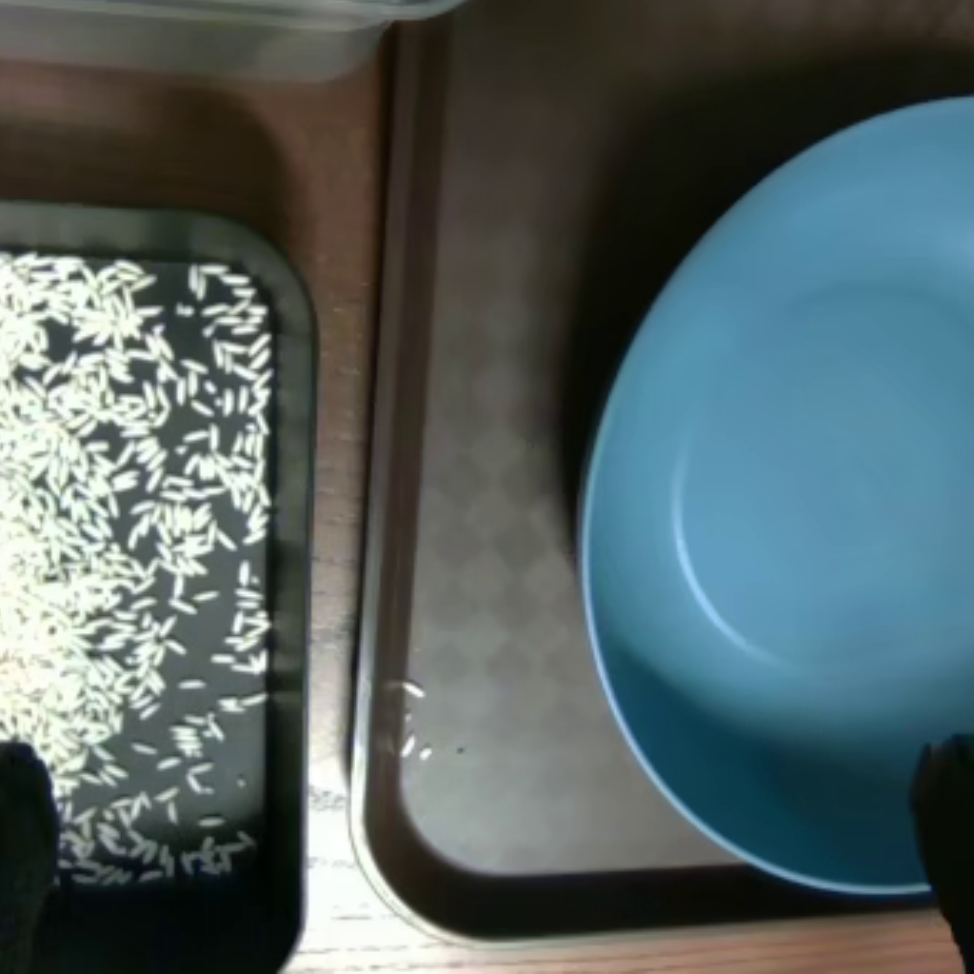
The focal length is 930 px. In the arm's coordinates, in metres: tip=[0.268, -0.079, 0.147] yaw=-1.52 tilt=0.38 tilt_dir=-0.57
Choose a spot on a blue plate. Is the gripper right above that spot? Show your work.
Blue plate: at (918, 546)
Where the gripper would land: (340, 502)
Offset right in the picture ≈ 0.174 m
Offset up in the picture ≈ -0.019 m
Picture right, in the arm's axes = (cos(yaw), sin(yaw)) = (cos(-1.52), sin(-1.52)) = (0.051, -0.999)
Picture up, in the arm's axes = (-sin(yaw), cos(yaw)) = (0.999, 0.051)
Move = offset right × picture right + offset up × picture up = 0.174 × (0.051, -0.999) + (-0.019) × (0.999, 0.051) = (-0.010, -0.175) m
Goal = tip + move = (0.268, -0.079) + (-0.010, -0.175) = (0.258, -0.254) m
Distance to move = √((-0.010)² + (-0.175)²) = 0.175 m
Lined up (within 0.02 m)? 0.175 ≥ 0.02, so no
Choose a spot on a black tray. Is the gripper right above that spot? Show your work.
Black tray: at (215, 921)
Where the gripper would land: (340, 502)
Offset right in the picture ≈ -0.036 m
Offset up in the picture ≈ -0.113 m
Picture right, in the arm's axes = (cos(yaw), sin(yaw)) = (cos(-1.52), sin(-1.52)) = (0.051, -0.999)
Picture up, in the arm's axes = (-sin(yaw), cos(yaw)) = (0.999, 0.051)
Move = offset right × picture right + offset up × picture up = -0.036 × (0.051, -0.999) + (-0.113) × (0.999, 0.051) = (-0.115, 0.030) m
Goal = tip + move = (0.268, -0.079) + (-0.115, 0.030) = (0.153, -0.049) m
Distance to move = √((-0.115)² + 0.030²) = 0.119 m
Lined up (within 0.02 m)? 0.119 ≥ 0.02, so no
